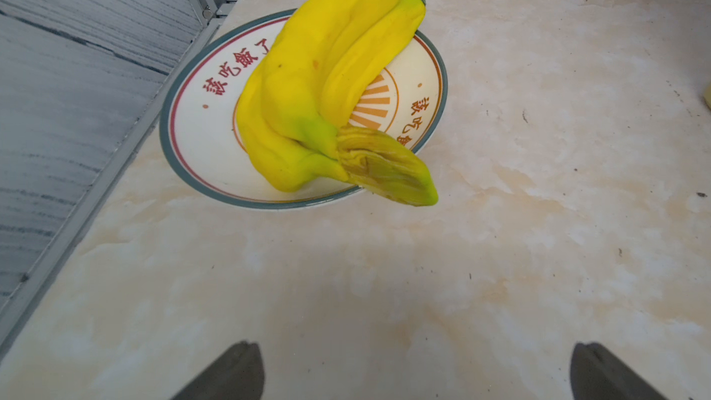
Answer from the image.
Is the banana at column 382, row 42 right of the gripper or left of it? The banana at column 382, row 42? left.
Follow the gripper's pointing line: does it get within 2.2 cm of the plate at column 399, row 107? yes
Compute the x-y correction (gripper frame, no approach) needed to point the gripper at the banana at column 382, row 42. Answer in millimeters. Move 17 mm left and 50 mm up.
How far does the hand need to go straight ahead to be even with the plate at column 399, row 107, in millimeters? 175 mm forward.
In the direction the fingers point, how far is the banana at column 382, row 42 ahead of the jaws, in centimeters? The banana at column 382, row 42 is 19.1 cm ahead.
